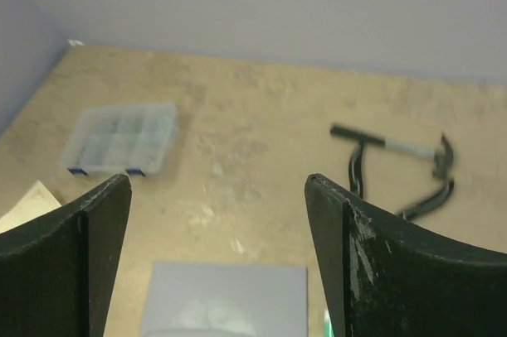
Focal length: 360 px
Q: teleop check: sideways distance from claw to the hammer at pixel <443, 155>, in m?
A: Looks like 0.300 meters right.
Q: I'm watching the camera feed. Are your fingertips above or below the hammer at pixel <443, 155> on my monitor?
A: In the camera image, the fingertips are below the hammer at pixel <443, 155>.
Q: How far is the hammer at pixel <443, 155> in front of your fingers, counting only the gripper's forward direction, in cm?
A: Around 23.5 centimeters to go.
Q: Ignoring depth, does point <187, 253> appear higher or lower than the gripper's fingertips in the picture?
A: In the picture, point <187, 253> appears lower than the gripper's fingertips.
